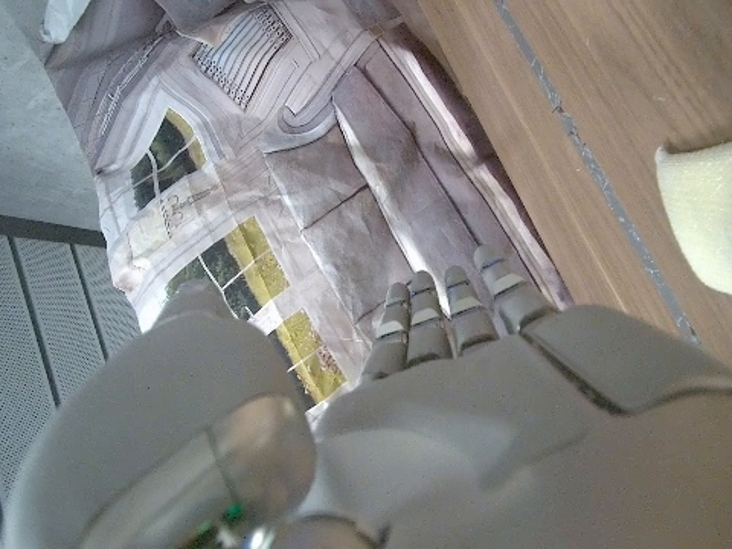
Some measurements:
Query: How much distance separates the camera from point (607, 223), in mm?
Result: Approximately 300 millimeters.
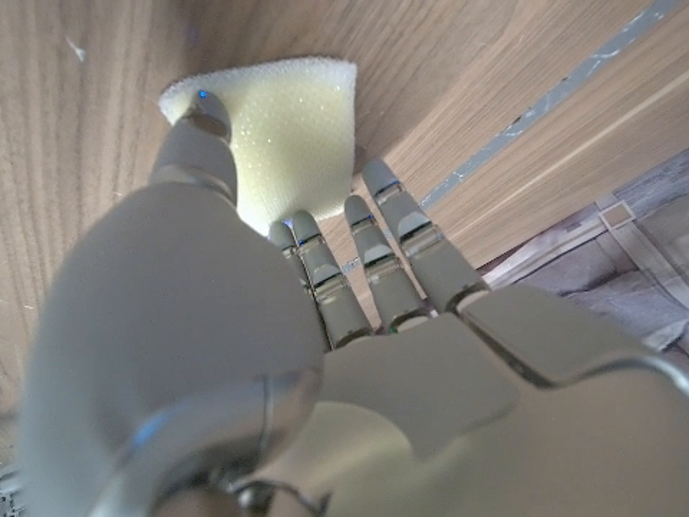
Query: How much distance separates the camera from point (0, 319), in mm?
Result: Approximately 208 millimeters.
